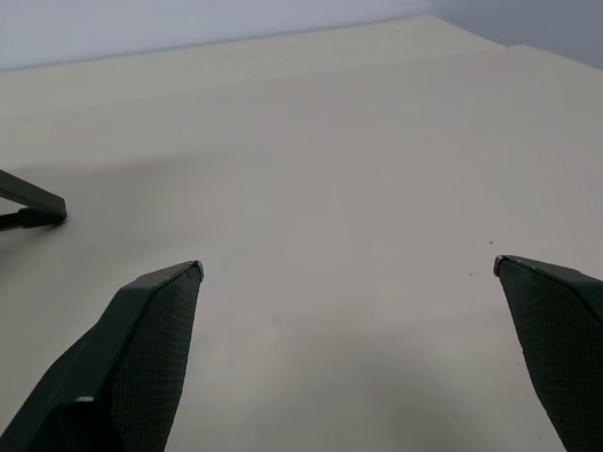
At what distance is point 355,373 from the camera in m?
0.141

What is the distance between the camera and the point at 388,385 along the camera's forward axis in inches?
5.35

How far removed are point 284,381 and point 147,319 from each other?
0.255 ft

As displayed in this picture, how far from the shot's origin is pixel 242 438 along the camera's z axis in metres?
0.123

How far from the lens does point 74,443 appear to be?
5.9 centimetres

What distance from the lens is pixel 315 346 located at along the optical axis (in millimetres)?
151

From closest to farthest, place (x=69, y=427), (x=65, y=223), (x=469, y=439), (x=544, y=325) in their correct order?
(x=69, y=427) → (x=544, y=325) → (x=469, y=439) → (x=65, y=223)

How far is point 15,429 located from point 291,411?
0.087 metres

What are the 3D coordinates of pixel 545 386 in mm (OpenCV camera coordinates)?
(46, 30, 84)

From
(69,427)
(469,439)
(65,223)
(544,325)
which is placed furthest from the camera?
(65,223)

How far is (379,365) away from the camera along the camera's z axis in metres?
0.142

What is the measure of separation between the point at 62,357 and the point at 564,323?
0.082m

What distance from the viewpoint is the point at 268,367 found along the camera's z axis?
0.144 metres

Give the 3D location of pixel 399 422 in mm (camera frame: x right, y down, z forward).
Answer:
(28, 56, 125)

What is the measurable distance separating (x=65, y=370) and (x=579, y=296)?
0.080m

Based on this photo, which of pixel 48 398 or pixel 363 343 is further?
pixel 363 343

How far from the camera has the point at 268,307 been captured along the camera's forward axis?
0.168 metres

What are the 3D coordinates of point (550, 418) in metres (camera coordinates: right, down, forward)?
(0.046, 0.036, 0.082)

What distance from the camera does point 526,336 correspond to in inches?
3.58

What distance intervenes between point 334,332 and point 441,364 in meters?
0.037
